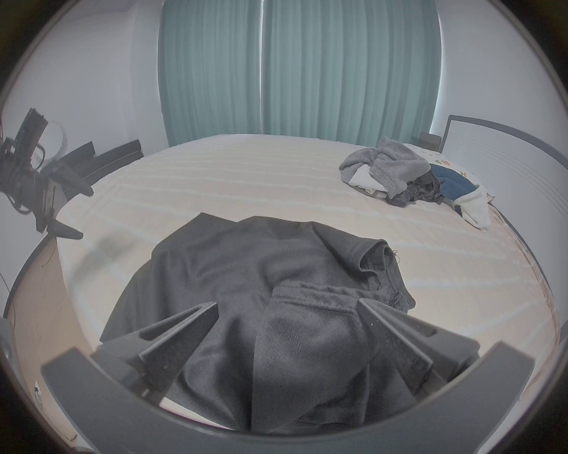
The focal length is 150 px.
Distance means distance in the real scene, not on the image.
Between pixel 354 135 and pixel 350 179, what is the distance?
4.239 feet

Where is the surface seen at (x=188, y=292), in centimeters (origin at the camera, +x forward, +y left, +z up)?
(12.3, 8.9, -6.1)

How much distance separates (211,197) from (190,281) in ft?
0.733

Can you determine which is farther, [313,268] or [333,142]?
[333,142]

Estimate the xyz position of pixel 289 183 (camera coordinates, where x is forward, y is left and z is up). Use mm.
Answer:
(366, -13, 107)

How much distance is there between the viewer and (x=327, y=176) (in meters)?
0.415

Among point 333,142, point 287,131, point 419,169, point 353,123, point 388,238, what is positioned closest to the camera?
point 388,238

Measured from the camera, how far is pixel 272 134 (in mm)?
1493

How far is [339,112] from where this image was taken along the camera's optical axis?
1181mm

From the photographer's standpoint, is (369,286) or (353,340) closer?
(353,340)

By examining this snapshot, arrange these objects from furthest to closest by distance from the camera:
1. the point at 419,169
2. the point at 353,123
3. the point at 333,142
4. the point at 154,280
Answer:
the point at 353,123 > the point at 333,142 > the point at 419,169 > the point at 154,280

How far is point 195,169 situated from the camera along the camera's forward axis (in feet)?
1.515

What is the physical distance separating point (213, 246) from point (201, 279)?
0.039 m

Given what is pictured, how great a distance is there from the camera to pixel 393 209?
11.63 inches

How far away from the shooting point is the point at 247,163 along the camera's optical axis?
0.497m

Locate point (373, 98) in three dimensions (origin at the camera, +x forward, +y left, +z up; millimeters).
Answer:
(1000, -810, 1160)

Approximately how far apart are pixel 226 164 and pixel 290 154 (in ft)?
0.883

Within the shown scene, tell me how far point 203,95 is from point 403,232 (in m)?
2.258

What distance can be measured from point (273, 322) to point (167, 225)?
0.253m

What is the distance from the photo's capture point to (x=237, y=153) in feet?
1.999

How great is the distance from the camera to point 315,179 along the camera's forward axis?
395 mm

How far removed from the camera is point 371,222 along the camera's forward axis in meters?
0.254
